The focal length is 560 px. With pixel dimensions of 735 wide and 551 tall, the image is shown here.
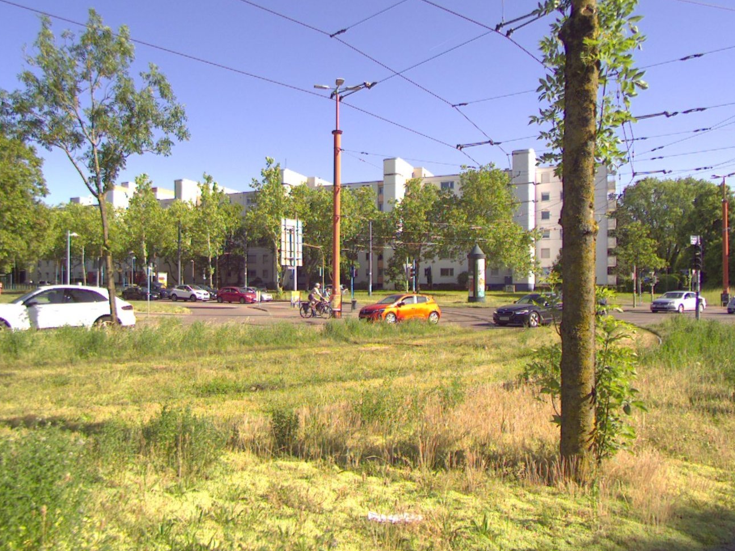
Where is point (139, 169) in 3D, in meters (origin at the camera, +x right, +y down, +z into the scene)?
(-27.11, -12.10, 63.96)

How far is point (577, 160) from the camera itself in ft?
12.5

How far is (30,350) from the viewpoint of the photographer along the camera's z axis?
9.03 meters

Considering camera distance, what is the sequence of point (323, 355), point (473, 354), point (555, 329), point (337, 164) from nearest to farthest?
point (555, 329) → point (323, 355) → point (473, 354) → point (337, 164)

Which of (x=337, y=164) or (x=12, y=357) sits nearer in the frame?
(x=12, y=357)

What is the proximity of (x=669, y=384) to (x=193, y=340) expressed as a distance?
27.2ft

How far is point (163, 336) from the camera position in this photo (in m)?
10.9

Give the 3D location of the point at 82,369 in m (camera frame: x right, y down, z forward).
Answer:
(-4.22, 1.34, 7.84)

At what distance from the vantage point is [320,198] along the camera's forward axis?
215 ft

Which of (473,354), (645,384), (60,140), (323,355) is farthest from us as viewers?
(60,140)

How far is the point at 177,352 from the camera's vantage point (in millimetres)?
10014

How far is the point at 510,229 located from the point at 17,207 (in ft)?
164

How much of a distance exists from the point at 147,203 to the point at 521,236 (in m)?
44.9

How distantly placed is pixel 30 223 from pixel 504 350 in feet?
127

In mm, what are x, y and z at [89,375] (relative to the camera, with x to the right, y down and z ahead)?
(-3691, 1274, 7031)

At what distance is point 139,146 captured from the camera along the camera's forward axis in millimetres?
13716

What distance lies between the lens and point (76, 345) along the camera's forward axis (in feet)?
31.8

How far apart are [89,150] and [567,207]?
12.8 meters

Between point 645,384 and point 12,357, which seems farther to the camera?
point 12,357

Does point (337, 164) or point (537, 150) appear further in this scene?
point (337, 164)

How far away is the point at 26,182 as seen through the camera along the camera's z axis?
3403cm

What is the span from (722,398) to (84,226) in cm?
7549

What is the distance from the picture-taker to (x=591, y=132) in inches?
154
